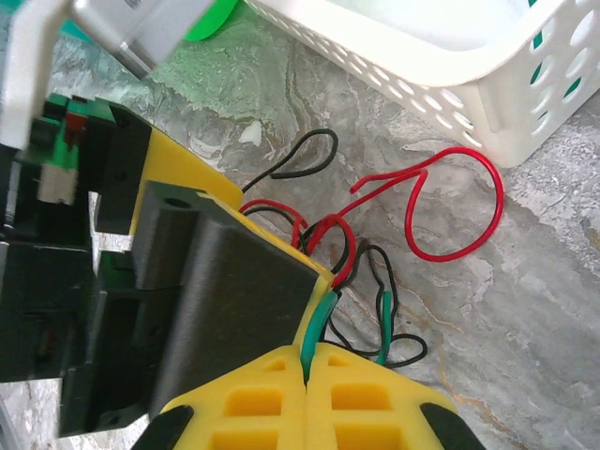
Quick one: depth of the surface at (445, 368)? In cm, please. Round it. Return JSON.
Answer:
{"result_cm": 14}
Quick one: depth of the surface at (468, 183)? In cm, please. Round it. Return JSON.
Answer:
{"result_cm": 16}
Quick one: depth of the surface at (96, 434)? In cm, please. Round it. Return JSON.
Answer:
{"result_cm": 24}
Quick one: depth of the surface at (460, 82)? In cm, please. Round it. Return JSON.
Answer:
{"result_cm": 8}
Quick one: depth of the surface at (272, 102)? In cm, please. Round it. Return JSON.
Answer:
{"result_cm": 25}
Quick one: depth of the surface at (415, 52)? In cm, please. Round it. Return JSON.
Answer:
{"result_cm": 9}
